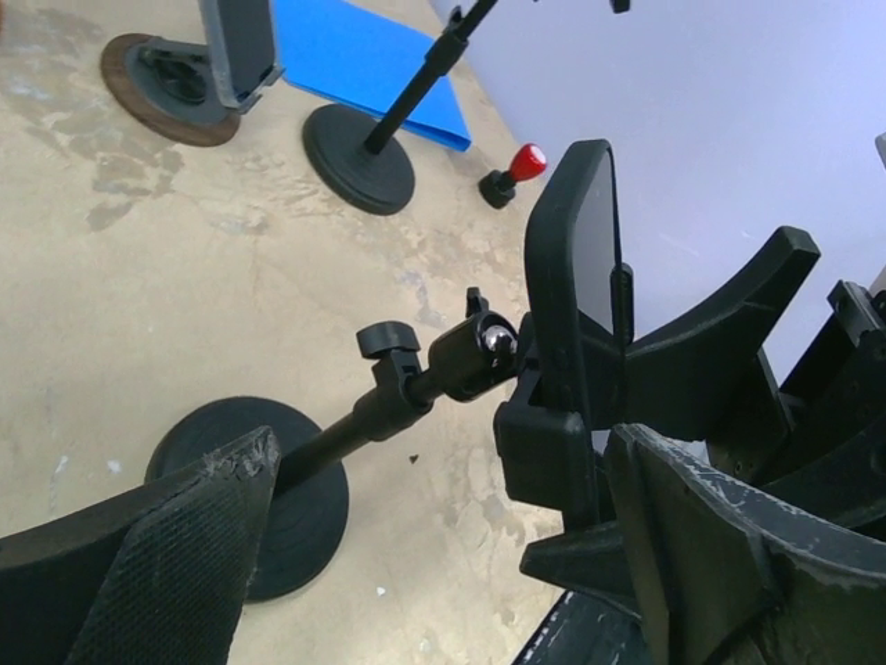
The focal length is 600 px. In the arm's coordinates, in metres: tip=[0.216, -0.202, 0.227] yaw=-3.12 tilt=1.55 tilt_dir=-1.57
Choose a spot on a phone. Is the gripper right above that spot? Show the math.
Phone: at (241, 56)
Where the gripper would land: (149, 623)
Offset right in the image ~ -0.082 m, ignoring height (the point only appears right of the landing spot because of the viewpoint)
Offset up in the image ~ 0.305 m
Image right, in the arm's axes = (cos(yaw), sin(yaw)) = (cos(-3.12), sin(-3.12)) = (-1.000, -0.022)
Image up, in the arm's axes = (-sin(yaw), cos(yaw)) = (0.022, -1.000)
Move = offset right * image right + offset up * image up = -0.082 * (-1.000, -0.022) + 0.305 * (0.022, -1.000) = (0.089, -0.303) m
Goal = tip + move = (0.216, -0.202) + (0.089, -0.303) = (0.305, -0.505) m
Length of the move = sqrt(0.089**2 + (-0.303)**2) = 0.316 m
Lined up (within 0.02 m)? 0.316 >= 0.02, so no
